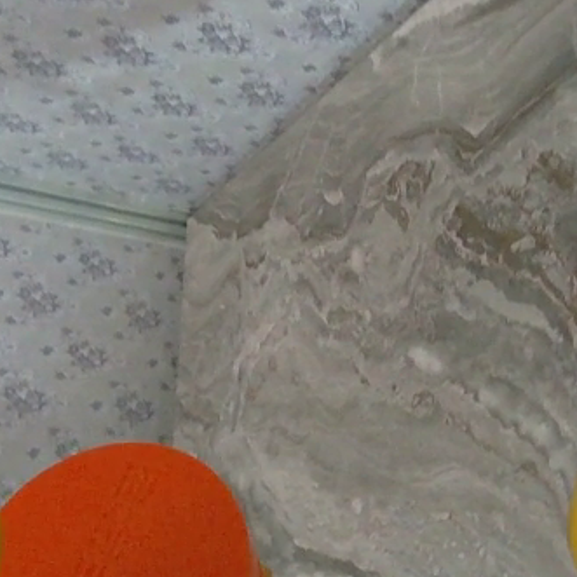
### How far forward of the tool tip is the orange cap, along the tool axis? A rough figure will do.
9 millimeters

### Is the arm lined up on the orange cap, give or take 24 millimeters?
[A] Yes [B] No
[B]

